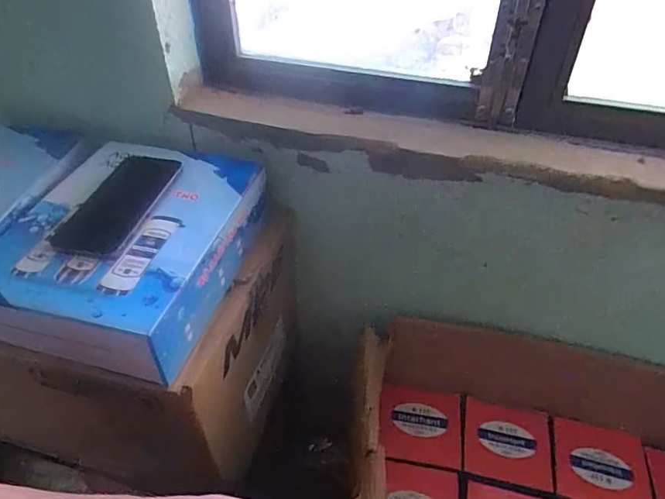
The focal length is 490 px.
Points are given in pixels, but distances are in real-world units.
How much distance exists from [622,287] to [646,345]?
9.7 cm

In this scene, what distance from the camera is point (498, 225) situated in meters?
0.583

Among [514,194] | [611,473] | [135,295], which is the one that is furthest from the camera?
[611,473]

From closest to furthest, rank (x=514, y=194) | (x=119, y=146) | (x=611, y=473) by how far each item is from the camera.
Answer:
(x=514, y=194) → (x=119, y=146) → (x=611, y=473)

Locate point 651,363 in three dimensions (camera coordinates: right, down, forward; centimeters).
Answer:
(40.6, 14.6, 63.5)

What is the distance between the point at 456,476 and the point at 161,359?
0.464 metres

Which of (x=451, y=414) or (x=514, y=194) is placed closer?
(x=514, y=194)

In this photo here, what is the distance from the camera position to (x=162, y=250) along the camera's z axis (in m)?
0.480

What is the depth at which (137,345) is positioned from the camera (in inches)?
16.39

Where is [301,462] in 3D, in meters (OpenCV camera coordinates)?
(-0.044, 0.299, 0.682)

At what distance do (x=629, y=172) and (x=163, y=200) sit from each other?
49.4cm

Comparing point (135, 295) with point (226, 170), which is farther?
point (226, 170)

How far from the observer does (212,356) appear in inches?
19.68

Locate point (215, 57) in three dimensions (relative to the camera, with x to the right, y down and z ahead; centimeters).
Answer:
(-17.6, -28.8, 72.8)

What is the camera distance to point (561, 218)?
0.551 m

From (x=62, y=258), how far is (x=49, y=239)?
0.160 feet

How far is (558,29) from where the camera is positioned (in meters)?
0.529

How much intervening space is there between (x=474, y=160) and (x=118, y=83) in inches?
18.20

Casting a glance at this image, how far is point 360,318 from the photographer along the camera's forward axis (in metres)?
0.707

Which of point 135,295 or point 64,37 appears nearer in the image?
point 135,295

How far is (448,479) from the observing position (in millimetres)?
680

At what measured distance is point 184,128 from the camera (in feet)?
2.060

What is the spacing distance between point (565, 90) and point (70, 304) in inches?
22.61
